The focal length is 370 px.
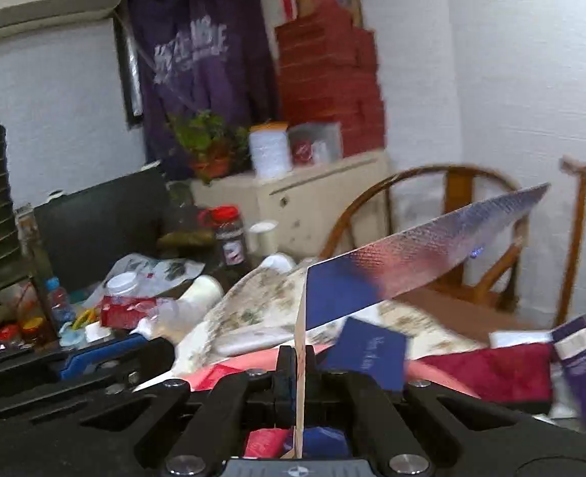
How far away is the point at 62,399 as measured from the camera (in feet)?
0.359

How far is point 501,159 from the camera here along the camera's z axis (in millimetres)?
1195

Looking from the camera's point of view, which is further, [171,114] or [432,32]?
[171,114]

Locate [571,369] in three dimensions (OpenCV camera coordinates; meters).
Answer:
(0.292, 0.133, 0.301)

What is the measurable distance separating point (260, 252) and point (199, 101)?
0.940 metres

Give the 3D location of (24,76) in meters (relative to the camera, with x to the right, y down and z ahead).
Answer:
(-1.069, -0.663, 1.130)

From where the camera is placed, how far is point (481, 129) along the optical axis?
1220mm

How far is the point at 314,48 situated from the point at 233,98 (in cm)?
46.9

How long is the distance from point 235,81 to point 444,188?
995 millimetres

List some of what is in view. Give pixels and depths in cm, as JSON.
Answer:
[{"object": "dark blue booklet", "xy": [368, 351], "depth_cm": 28.5}, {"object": "dark red cloth", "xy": [495, 371], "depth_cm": 38.9}]

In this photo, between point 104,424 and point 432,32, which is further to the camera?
point 432,32

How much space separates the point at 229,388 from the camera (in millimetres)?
86

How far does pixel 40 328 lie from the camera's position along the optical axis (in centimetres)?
76.5

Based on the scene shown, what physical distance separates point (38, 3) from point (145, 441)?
1564 millimetres

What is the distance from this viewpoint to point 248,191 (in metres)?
1.145

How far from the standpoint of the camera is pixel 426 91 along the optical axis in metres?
1.337

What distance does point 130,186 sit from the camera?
3.896 feet

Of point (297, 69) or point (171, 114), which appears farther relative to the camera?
point (171, 114)
